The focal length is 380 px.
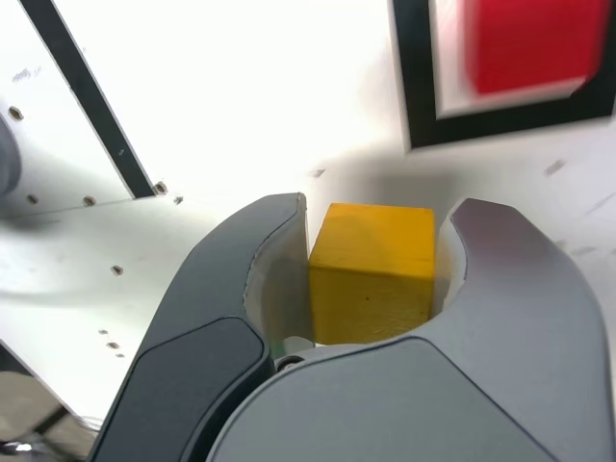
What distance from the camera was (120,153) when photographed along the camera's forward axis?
0.246 m

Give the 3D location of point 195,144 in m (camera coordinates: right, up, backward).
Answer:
(-0.067, 0.053, -0.231)

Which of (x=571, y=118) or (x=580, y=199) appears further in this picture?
(x=580, y=199)

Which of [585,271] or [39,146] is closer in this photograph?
[585,271]

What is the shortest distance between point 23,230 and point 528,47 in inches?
14.69

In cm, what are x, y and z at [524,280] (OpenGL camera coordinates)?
(4.2, -0.9, -7.2)

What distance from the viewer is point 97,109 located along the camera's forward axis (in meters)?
0.230

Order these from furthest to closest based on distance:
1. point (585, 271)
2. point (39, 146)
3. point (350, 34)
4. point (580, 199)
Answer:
point (39, 146)
point (585, 271)
point (580, 199)
point (350, 34)

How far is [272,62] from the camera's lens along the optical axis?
19.4 centimetres

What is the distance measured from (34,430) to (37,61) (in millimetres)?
1143

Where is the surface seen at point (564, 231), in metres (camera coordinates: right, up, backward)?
(0.150, 0.000, -0.215)

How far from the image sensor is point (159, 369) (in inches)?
2.67

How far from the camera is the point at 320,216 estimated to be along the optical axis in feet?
0.799

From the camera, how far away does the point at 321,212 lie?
0.241 m

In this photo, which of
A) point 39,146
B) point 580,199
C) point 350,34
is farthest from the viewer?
point 39,146

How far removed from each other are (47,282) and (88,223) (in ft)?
0.341

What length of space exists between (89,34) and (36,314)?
0.305m

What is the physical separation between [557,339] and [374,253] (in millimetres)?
60

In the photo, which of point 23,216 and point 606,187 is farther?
point 23,216

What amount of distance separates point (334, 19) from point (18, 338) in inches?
18.44

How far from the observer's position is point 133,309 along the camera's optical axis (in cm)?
34.1

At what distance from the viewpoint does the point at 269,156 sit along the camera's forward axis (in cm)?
22.6

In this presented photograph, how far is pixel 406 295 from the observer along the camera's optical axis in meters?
0.110
